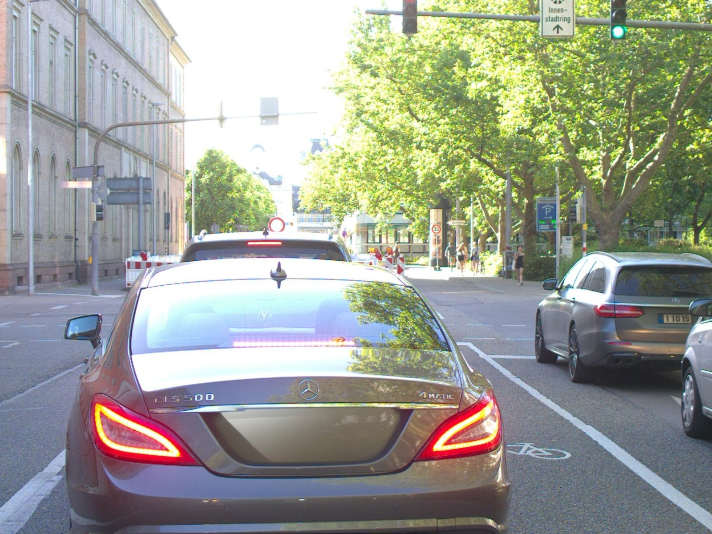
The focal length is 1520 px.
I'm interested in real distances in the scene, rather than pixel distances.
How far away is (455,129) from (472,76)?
2.43m

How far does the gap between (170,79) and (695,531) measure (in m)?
73.2

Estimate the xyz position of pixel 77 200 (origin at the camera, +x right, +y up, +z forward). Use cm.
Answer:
(-988, 234, 5394)

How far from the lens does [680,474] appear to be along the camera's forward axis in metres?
10.3

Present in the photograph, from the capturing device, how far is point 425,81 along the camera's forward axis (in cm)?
7166

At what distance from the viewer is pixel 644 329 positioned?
1613 centimetres

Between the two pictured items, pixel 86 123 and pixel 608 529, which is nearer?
pixel 608 529

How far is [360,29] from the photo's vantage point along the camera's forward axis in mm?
71056

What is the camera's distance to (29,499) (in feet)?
30.5

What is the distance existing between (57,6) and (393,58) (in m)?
24.4

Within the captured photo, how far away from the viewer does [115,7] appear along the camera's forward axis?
60713 millimetres

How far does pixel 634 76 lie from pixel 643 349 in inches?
1253

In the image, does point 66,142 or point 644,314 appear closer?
point 644,314

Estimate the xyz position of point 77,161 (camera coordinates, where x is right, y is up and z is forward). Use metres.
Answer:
(-9.85, 3.71, 53.71)

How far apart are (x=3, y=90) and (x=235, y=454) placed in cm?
4005

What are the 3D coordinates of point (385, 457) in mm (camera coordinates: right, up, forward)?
(109, -708, 5726)

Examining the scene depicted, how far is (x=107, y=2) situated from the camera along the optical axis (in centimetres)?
5917

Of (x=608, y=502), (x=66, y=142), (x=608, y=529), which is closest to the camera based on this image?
(x=608, y=529)

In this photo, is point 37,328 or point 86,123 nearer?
point 37,328

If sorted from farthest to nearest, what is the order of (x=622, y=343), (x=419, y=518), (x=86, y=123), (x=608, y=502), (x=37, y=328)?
1. (x=86, y=123)
2. (x=37, y=328)
3. (x=622, y=343)
4. (x=608, y=502)
5. (x=419, y=518)

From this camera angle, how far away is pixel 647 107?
55942mm

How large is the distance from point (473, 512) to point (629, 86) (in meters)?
42.9

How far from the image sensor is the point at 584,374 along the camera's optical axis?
17.0m
